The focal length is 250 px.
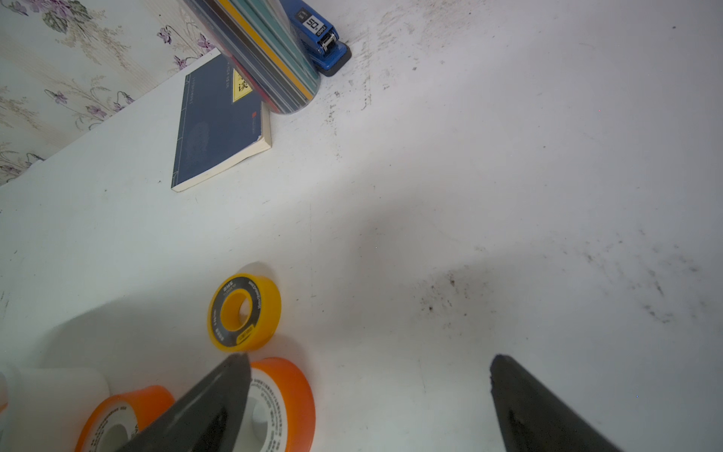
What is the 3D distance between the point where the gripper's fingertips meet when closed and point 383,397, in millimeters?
82

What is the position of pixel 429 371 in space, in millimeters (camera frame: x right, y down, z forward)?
(41, 84, 155)

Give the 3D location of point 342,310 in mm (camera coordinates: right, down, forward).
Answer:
(-15, 58, 186)

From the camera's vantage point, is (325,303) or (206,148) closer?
(325,303)

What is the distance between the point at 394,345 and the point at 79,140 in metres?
0.615

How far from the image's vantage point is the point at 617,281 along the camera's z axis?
0.462ft

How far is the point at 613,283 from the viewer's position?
0.462 ft

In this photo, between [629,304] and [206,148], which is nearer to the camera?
[629,304]

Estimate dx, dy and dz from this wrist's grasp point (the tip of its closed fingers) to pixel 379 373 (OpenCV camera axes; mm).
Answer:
(10, 39, 69)

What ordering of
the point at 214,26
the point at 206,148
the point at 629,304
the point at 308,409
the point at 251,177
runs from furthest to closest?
the point at 206,148
the point at 251,177
the point at 214,26
the point at 308,409
the point at 629,304

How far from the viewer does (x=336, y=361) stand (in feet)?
0.575

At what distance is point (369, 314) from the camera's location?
17.8 centimetres

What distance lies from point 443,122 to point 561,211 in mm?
106

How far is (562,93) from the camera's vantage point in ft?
0.614

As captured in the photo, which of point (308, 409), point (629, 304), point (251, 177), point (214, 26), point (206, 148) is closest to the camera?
point (629, 304)

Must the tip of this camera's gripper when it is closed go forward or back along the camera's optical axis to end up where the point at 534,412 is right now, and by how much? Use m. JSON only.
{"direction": "back", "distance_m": 0.023}

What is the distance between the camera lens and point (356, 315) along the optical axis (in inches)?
7.12

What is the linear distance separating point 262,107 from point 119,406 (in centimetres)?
27.5

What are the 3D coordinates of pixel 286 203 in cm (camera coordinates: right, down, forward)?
(-7.1, -1.8, 23.6)

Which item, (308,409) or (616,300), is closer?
(616,300)

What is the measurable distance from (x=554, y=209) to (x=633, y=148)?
61 mm

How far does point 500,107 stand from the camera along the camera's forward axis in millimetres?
199

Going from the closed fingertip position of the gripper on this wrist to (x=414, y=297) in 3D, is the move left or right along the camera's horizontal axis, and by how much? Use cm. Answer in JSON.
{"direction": "right", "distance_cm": 3.4}

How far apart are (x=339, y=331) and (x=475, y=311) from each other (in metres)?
0.092

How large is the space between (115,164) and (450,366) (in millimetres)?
493

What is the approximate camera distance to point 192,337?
221 millimetres

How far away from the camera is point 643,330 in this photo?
13.1 cm
